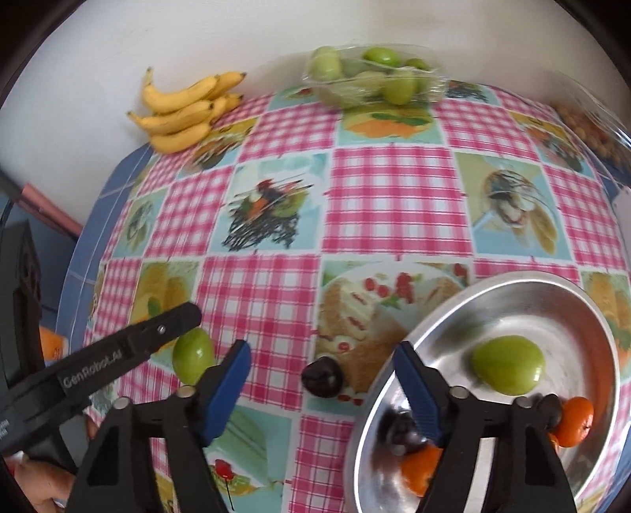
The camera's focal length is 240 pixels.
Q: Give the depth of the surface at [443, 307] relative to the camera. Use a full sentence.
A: The picture puts the surface at [443, 307] at a depth of 5.0 inches.
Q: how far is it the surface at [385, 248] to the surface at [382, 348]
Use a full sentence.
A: The real-world distance between the surface at [385, 248] and the surface at [382, 348] is approximately 3.0 inches.
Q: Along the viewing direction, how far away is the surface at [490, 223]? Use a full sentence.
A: Along the camera's viewing axis, the surface at [490, 223] is 6.6 inches out.
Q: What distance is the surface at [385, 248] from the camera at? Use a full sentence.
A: The surface at [385, 248] has a depth from the camera of 7.3 inches.
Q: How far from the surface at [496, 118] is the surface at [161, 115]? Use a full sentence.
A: As the crow flies, the surface at [161, 115] to the surface at [496, 118] is 21.0 inches.
